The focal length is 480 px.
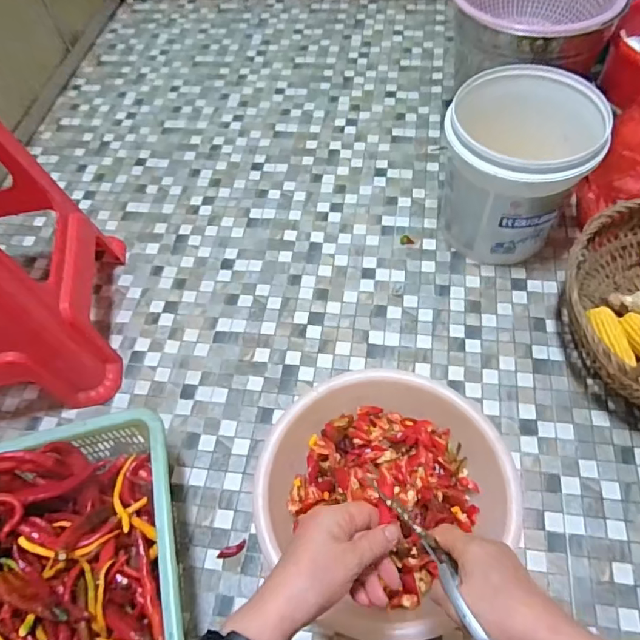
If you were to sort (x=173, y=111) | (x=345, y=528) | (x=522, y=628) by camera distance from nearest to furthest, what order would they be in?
1. (x=522, y=628)
2. (x=345, y=528)
3. (x=173, y=111)

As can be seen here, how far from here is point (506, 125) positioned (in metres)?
1.009

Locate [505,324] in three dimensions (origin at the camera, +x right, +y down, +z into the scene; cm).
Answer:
(34.5, 0.9, 89.6)

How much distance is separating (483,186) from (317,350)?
0.403 meters

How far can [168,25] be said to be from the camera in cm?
151.8

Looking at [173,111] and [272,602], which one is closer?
[272,602]

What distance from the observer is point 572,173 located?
775 millimetres

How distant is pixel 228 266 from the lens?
1021 millimetres

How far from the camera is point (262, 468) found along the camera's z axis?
671 millimetres

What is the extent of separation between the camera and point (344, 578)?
0.354 metres

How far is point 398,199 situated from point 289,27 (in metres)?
0.749

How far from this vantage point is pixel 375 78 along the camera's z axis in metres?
1.312

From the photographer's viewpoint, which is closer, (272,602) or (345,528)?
(272,602)

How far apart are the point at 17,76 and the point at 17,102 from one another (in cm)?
6.1

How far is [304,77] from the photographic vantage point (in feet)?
4.357

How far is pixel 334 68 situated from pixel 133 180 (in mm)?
615

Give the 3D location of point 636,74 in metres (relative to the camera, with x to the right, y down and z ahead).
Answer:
(0.592, -0.457, 0.921)

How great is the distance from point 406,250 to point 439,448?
17.18 inches

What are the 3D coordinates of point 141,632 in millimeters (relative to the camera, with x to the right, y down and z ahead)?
(-228, 398, 600)

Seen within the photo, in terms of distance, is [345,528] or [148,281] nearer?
[345,528]

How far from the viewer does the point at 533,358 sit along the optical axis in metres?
0.851

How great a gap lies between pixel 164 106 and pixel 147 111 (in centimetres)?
4.4

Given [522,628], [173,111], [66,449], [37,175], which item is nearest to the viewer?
[522,628]
